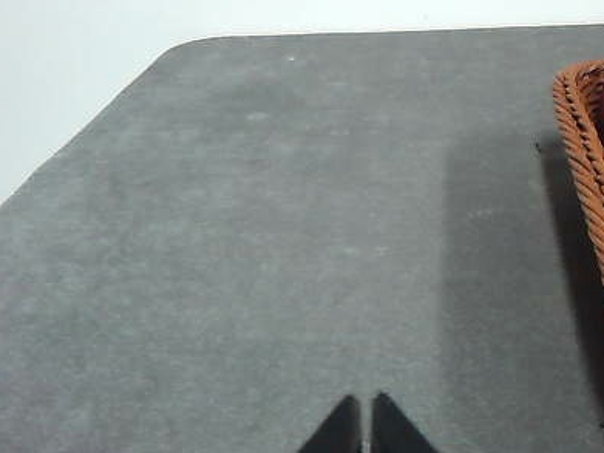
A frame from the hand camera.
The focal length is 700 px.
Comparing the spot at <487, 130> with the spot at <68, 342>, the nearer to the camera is the spot at <68, 342>.
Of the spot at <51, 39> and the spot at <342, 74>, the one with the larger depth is the spot at <51, 39>.
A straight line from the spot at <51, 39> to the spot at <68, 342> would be 529 mm long.
